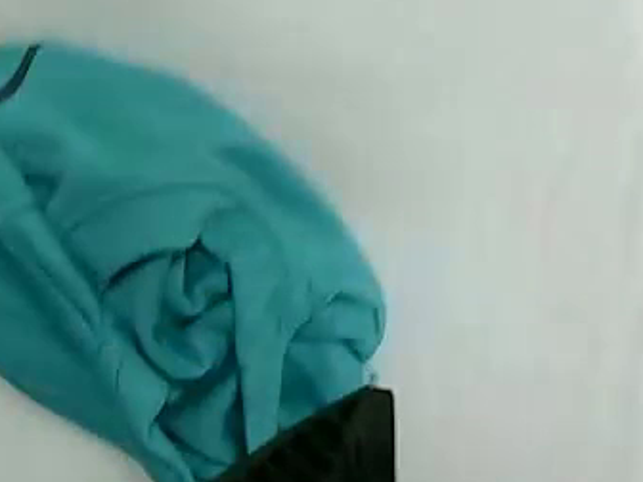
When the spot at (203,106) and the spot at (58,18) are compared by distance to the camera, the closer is the spot at (203,106).
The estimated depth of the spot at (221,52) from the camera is 322 mm.
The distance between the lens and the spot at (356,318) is 277 mm.
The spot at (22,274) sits 315 mm from the camera.
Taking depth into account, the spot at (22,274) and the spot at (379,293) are 125 mm apart.
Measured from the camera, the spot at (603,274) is 264 mm away.
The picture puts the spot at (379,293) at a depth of 284 mm.
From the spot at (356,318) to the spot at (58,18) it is 170 mm.
